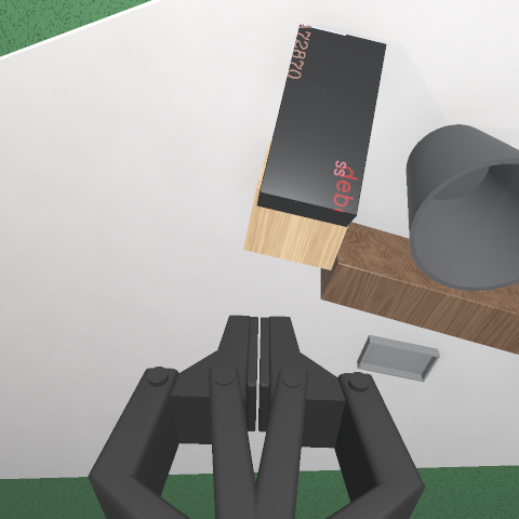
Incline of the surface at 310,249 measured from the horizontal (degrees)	0
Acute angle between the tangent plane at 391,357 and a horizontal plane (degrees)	0
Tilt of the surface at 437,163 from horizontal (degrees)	82
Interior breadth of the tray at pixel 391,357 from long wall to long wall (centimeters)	4
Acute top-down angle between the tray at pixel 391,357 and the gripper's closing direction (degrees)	8
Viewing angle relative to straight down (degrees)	36
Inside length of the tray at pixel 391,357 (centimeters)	7
